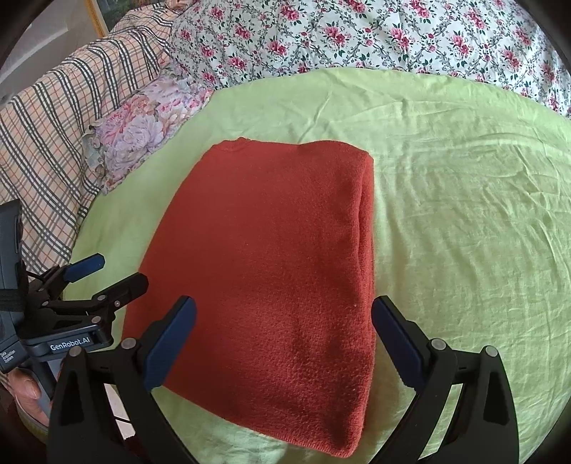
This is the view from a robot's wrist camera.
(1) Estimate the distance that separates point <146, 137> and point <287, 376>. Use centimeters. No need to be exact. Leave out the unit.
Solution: 71
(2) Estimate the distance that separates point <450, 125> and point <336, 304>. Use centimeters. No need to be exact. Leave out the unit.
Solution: 36
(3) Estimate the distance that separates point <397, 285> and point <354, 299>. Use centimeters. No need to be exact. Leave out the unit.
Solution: 6
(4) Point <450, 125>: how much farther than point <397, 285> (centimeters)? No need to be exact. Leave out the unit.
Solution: 9
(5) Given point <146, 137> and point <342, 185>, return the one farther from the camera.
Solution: point <146, 137>
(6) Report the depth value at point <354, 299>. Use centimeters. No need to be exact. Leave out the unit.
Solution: 14
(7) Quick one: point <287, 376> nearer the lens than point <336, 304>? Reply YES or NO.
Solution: YES
